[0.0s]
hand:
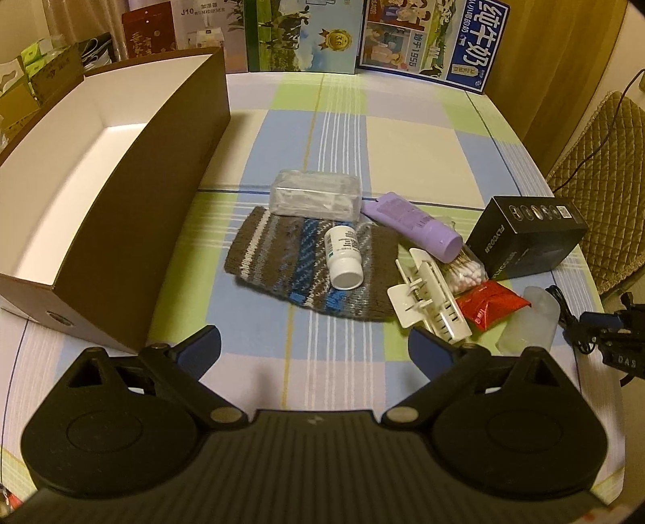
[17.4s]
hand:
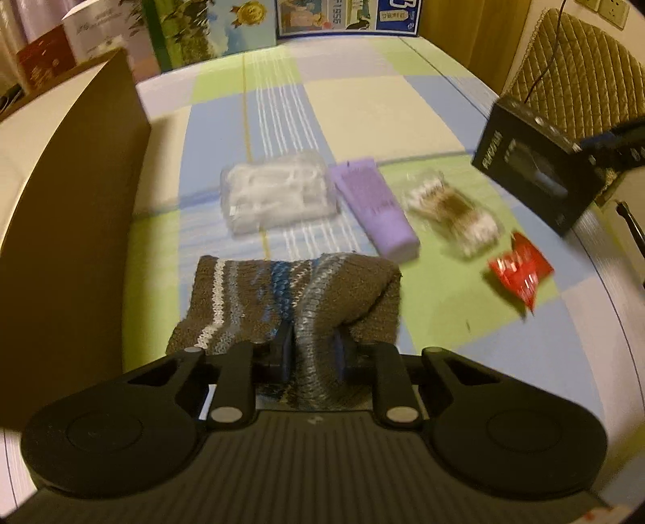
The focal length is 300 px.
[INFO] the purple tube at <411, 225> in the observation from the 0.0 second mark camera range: 10.2 inches.
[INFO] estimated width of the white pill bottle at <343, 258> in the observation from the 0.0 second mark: 1.1 inches.
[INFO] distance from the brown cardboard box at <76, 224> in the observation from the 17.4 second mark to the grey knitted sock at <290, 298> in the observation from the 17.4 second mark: 5.6 inches.
